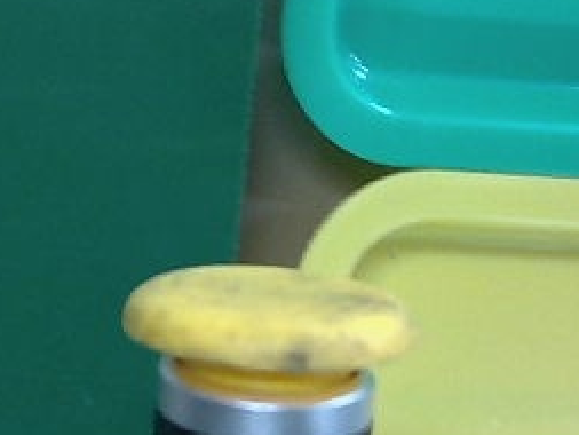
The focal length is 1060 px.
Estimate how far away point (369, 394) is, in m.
0.150
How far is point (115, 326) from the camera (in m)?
0.239
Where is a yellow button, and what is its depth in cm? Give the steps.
Location: (266, 319)
Opposite edges: (125, 308), (410, 333)
Apparent span = √((410 − 125)² + (333 − 308)²) = 286 px
Physical span ≈ 4.1 cm
Distance from the camera = focal length × physical span ÷ apparent span = 1060 × 4.1 ÷ 286 = 15.2 cm
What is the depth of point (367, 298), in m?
0.155
